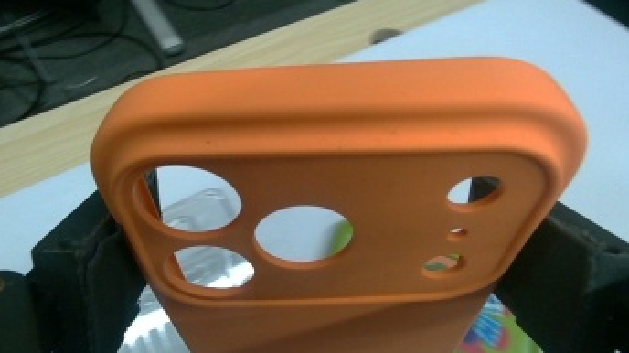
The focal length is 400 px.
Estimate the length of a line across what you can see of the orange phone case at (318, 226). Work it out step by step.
Physical size ≈ 6.9 cm
Endpoints: (128, 235), (544, 216)
Size in the image = √((544 - 128)² + (235 - 216)²) = 416 px
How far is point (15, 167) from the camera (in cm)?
36.0
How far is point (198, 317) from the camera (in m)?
0.085
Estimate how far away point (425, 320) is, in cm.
8.5
